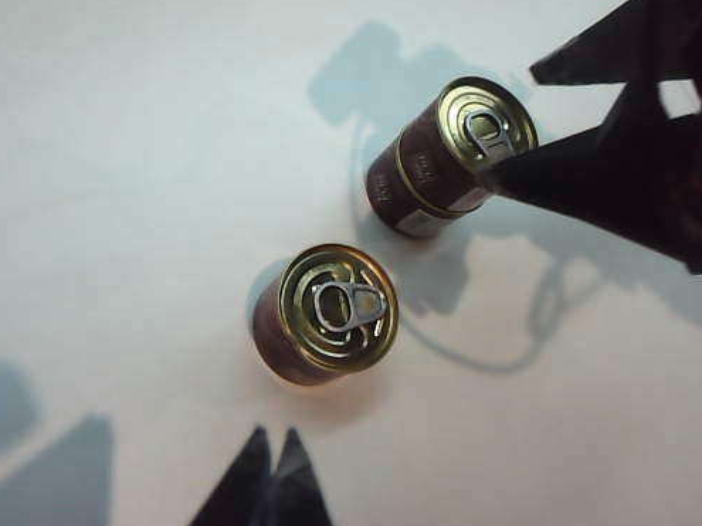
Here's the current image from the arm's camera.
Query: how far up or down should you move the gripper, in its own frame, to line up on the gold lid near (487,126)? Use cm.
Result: 3.0 down
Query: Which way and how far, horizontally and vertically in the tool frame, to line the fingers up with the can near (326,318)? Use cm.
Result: 0.4 right, then 8.8 down
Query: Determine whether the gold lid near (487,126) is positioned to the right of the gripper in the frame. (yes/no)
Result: Yes
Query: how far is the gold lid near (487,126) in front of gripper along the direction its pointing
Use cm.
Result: 19.5
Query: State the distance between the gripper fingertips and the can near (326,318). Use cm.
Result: 16.2
